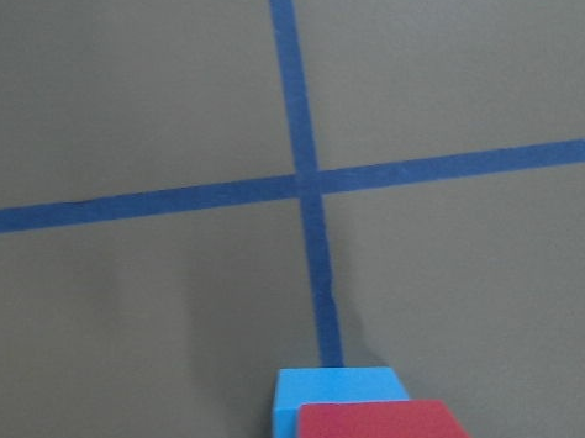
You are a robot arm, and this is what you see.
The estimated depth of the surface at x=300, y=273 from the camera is 0.244 meters.
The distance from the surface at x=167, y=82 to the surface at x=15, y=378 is 0.139 meters.
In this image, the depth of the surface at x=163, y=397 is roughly 0.246 meters.
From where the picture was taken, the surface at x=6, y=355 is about 0.248 meters away.
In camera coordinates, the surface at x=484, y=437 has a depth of 0.243 meters.
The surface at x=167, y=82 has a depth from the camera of 0.243 meters.
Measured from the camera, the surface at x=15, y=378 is 0.248 meters away.
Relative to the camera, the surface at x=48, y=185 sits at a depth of 0.245 meters.
